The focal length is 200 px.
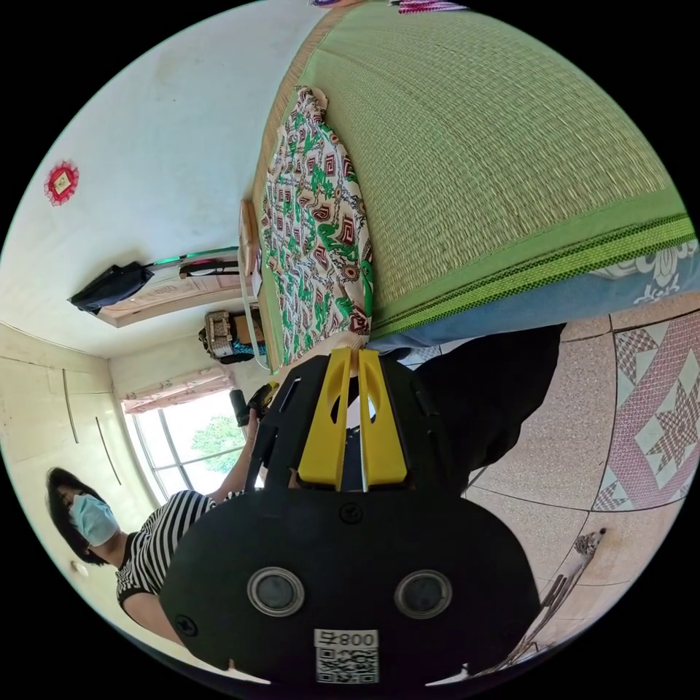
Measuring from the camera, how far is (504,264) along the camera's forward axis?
3.82 inches

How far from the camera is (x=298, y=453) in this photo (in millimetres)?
65

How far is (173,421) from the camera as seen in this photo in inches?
100.96

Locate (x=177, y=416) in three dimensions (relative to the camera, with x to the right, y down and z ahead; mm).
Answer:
(-2939, 1004, 2599)

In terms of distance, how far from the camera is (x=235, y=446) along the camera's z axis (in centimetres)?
307.4

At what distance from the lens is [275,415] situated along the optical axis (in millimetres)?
76

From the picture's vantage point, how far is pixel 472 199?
0.099m

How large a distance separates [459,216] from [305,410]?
15.7 centimetres

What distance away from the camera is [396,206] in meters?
0.160

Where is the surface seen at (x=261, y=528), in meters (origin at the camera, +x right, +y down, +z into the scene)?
(-0.024, 0.045, 0.039)

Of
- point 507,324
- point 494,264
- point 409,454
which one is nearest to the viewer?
point 409,454

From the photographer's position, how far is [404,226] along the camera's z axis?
160mm

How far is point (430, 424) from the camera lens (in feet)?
0.243

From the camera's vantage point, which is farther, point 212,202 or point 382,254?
point 212,202

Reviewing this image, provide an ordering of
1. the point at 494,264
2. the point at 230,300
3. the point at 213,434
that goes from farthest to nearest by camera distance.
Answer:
the point at 213,434 → the point at 230,300 → the point at 494,264

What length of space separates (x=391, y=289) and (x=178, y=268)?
1790 millimetres

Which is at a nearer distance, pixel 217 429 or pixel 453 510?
pixel 453 510

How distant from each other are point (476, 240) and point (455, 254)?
20mm

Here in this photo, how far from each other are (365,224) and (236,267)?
1.565 metres

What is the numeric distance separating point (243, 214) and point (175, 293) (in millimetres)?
1405

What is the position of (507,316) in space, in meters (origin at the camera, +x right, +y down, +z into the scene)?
(0.120, -0.031, 0.131)

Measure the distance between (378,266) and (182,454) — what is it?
4.270 metres

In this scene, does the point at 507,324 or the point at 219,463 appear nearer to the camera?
the point at 507,324
